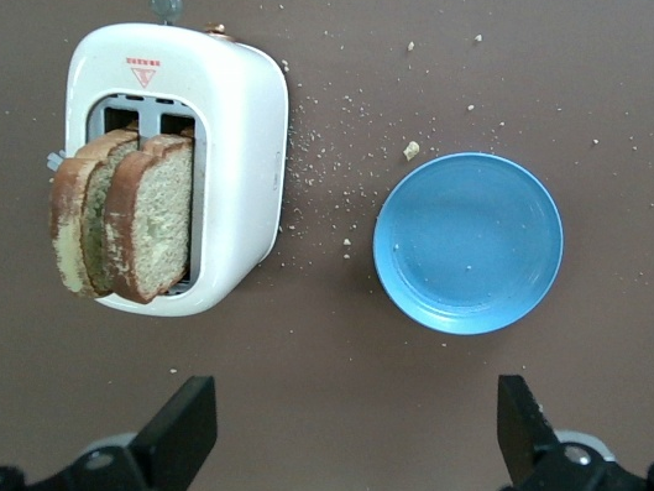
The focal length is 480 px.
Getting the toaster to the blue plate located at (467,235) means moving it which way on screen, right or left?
right

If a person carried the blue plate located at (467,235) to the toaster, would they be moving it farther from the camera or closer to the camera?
closer

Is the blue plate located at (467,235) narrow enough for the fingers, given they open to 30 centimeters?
yes

